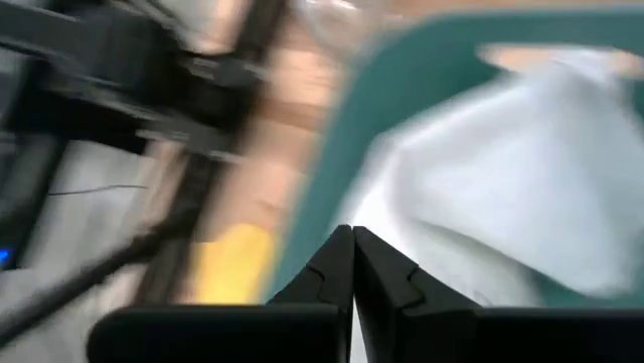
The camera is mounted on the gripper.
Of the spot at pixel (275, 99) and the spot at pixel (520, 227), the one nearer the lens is the spot at pixel (520, 227).
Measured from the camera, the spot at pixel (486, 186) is 158 millimeters away.
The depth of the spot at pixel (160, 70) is 310 millimeters.
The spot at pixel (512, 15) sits 141 millimeters from the camera.
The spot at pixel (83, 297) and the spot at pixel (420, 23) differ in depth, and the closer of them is the spot at pixel (420, 23).
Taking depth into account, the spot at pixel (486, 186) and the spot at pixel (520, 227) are 25 millimeters apart.
